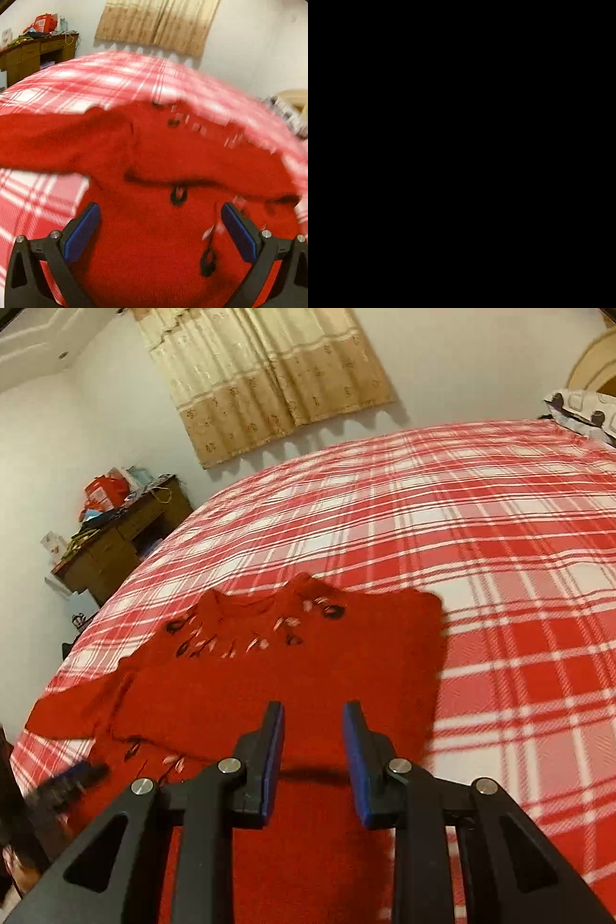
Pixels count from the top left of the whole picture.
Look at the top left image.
Does the red sweater at x=160, y=166 lie beyond 7.9 centimeters of the camera? (yes/no)

Yes.

When you look at this photo, can you tell me which of the two, point x=108, y=66 or point x=70, y=82, is positioned farther away from the camera that took it? Tell me briefly.

Point x=108, y=66 is further away.

Which sits in front relative to the camera, point x=205, y=113 or point x=225, y=87? Tell me briefly.

It's point x=205, y=113.

